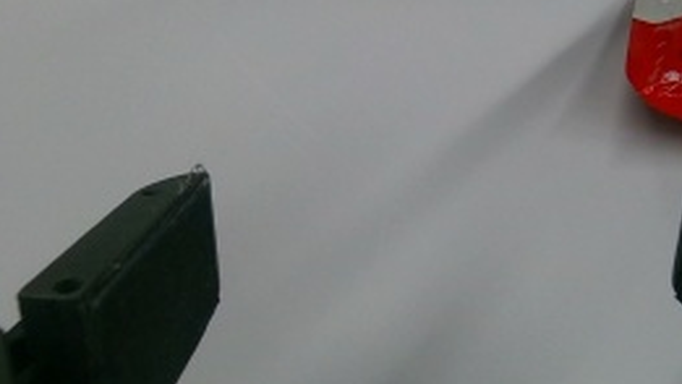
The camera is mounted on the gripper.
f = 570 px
Between the surface at (x=390, y=181) and the surface at (x=296, y=56), the one closer to the camera is the surface at (x=390, y=181).
Straight-line distance, the surface at (x=145, y=155) to the surface at (x=333, y=270): 9.4 cm.
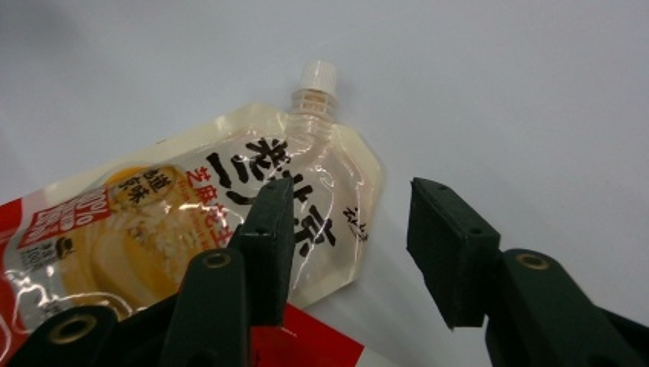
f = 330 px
Between the surface at (x=400, y=120) and the surface at (x=414, y=308), the one closer to the camera is the surface at (x=414, y=308).
Straight-line distance, the surface at (x=410, y=259) to the surface at (x=489, y=28): 15.3 cm.
